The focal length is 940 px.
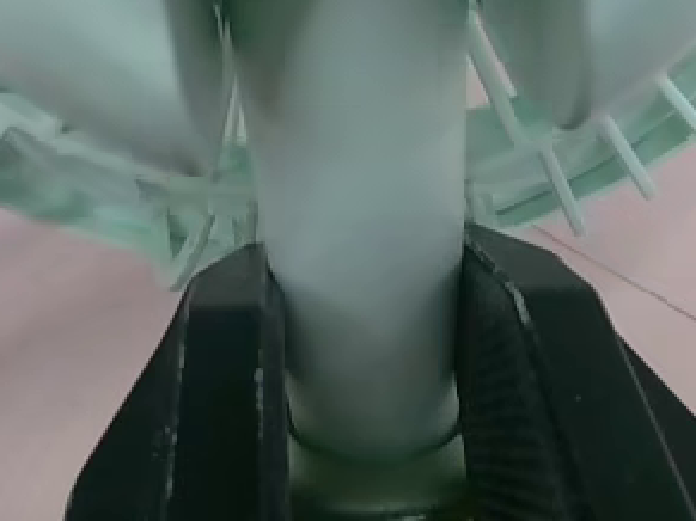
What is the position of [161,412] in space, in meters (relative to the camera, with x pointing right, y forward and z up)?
(-0.013, 0.066, -0.010)

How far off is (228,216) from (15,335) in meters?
0.160

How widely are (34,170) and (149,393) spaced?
4.5cm

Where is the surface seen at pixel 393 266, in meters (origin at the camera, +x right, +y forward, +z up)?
(0.004, 0.081, 0.000)

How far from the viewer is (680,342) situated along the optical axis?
0.235 m

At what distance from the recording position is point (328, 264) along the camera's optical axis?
0.265 feet

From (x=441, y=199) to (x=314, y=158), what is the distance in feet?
0.039

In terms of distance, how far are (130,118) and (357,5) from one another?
18 millimetres

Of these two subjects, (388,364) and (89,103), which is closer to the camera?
(89,103)

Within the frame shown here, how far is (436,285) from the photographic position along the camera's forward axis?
0.280 feet

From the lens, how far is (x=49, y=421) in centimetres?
22.6

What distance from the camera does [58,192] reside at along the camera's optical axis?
0.105 m

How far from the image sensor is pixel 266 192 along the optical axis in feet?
0.261

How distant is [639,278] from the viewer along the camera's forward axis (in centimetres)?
25.0

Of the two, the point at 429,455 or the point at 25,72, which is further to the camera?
the point at 429,455

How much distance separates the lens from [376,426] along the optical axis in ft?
0.306

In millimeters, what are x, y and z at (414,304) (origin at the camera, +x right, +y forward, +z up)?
(6, 85, -4)

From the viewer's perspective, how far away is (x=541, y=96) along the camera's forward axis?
2.65 inches

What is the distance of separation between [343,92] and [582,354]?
26mm

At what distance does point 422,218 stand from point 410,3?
0.065 ft
